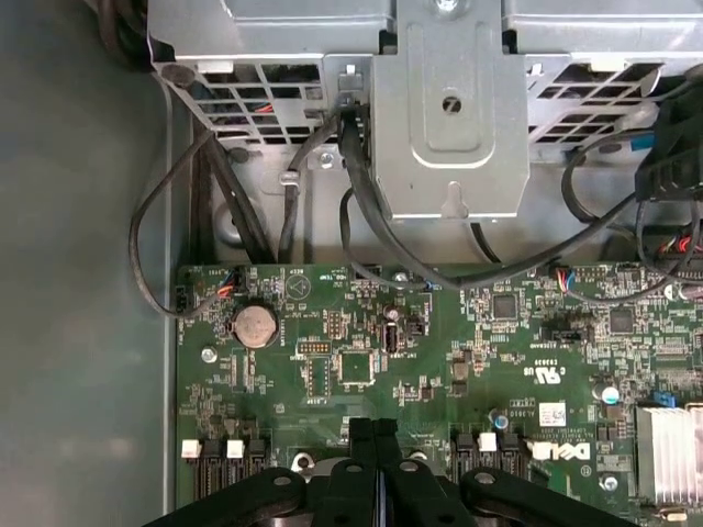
**Question:** Estimate the distance that separates the grey metal drive cage at pixel (x=445, y=110) and the round coin battery at pixel (x=255, y=325).
a. 22.8 centimetres
b. 13.0 centimetres
**Answer:** b.

**Question:** whats closer to the camera the green circuit board at pixel (x=439, y=362) or the grey metal drive cage at pixel (x=445, y=110)
a. the green circuit board
b. the grey metal drive cage
**Answer:** b.

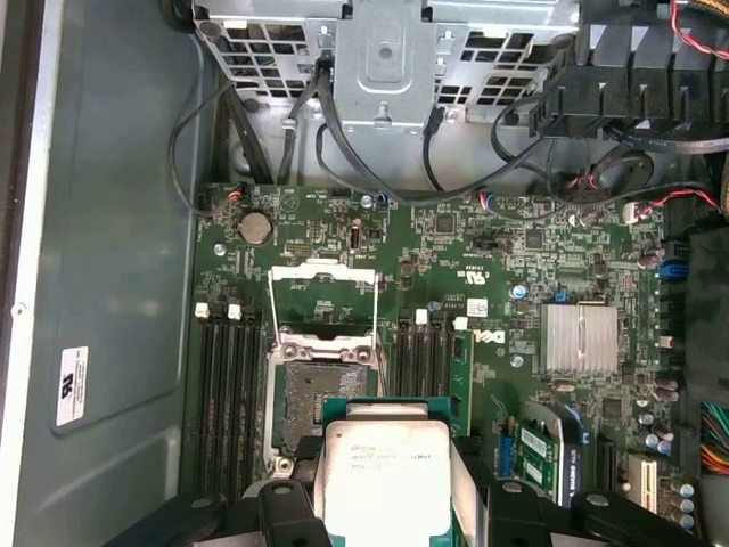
**Question:** Estimate the distance that separates the spot at pixel (x=115, y=73) and the spot at pixel (x=166, y=315).
a. 35.8 centimetres
b. 21.6 centimetres
c. 59.2 centimetres
d. 13.1 centimetres
**Answer:** d.

**Question:** whats closer to the camera the spot at pixel (x=109, y=54) or the spot at pixel (x=337, y=302)
a. the spot at pixel (x=337, y=302)
b. the spot at pixel (x=109, y=54)
**Answer:** b.

